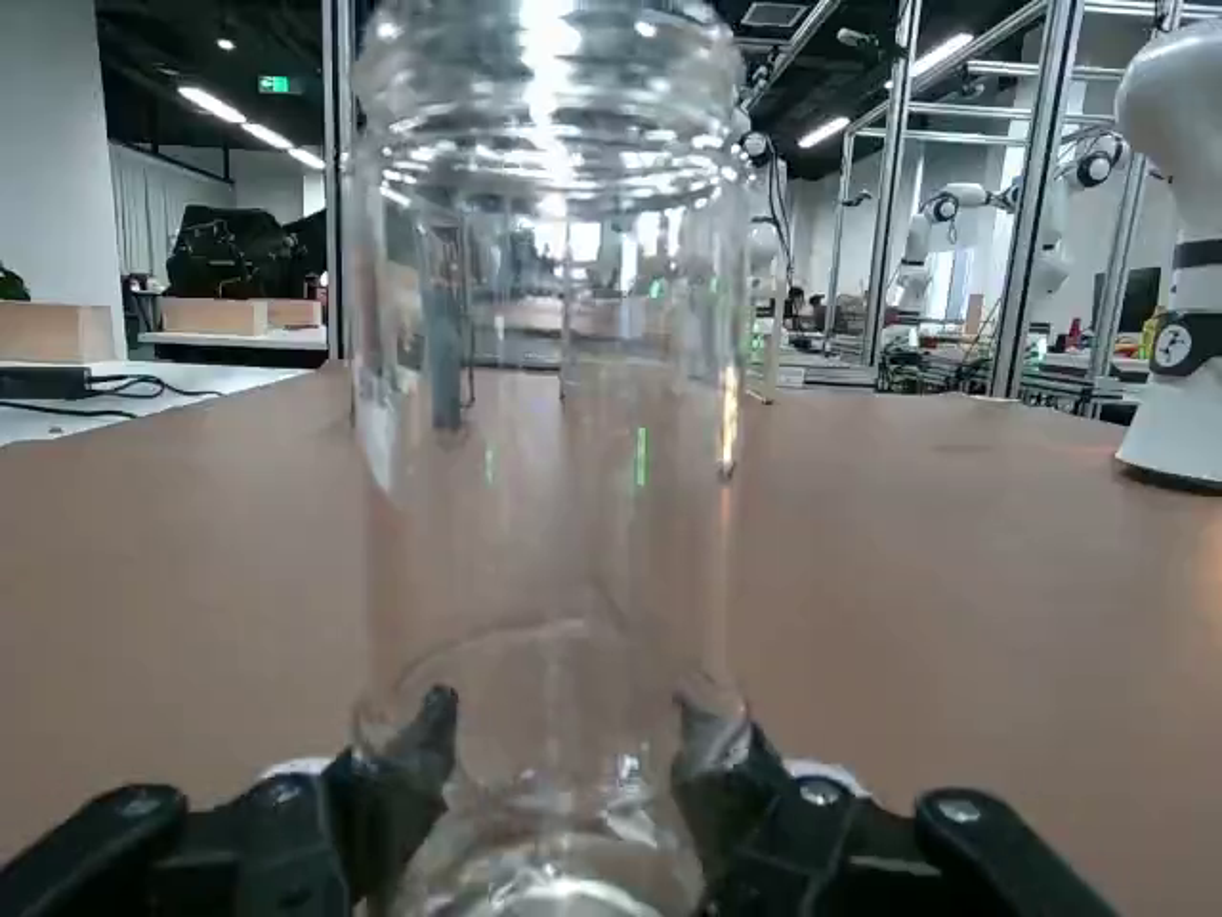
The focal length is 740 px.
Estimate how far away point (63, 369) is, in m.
0.867
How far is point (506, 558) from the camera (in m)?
0.092
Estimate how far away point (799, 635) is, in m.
0.312
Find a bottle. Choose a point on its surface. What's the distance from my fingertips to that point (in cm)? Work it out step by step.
Where the fingertips would meet: pixel (575, 709), depth ~ 15.6 cm
Bottle: pixel (548, 218), depth ~ 8.6 cm
Ahead = object depth - fingertip depth = 8.6 - 15.6 = -7.0 cm
Right of the fingertips ~ 0.1 cm
Down from the fingertips ~ -8.0 cm
Distance = sqrt(ahead**2 + right**2 + down**2) = sqrt((-7.0)**2 + 0.1**2 + (-8.0)**2) = 10.6 cm
